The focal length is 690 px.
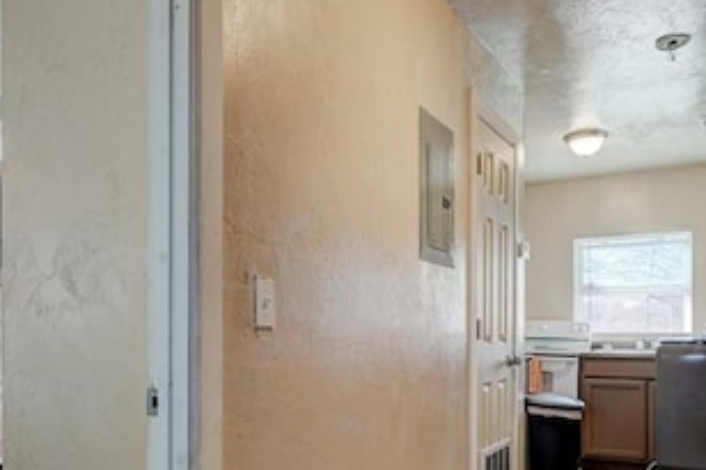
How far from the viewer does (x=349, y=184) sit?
209 cm

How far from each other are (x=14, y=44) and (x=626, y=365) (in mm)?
4785

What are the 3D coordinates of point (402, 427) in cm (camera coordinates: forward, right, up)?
(233, 17, -67)

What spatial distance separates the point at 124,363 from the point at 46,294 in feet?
1.28

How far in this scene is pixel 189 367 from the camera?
141cm

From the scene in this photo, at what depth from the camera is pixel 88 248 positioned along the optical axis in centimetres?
197

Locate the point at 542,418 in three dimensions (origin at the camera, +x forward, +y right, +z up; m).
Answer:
(4.07, 1.13, -1.11)

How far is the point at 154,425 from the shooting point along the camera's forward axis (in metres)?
1.43

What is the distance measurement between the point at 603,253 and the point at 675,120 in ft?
5.61

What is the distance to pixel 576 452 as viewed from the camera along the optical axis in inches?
163

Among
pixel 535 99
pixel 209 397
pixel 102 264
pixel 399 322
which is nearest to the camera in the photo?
pixel 209 397

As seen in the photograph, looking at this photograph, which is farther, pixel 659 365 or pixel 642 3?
pixel 659 365

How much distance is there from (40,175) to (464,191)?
174cm

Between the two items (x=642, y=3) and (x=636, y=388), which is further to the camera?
(x=636, y=388)

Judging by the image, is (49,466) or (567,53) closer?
(49,466)

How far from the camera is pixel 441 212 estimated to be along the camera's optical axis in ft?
9.20

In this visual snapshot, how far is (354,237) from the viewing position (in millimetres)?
2093

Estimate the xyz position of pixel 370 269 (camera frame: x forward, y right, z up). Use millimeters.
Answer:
(2176, 50, -117)

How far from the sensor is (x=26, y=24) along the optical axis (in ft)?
7.31

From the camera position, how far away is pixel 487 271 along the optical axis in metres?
3.38

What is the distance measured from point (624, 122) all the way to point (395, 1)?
278 cm

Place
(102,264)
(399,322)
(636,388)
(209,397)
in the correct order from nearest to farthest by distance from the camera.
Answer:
(209,397) < (102,264) < (399,322) < (636,388)

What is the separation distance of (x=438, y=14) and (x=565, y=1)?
1.81 ft
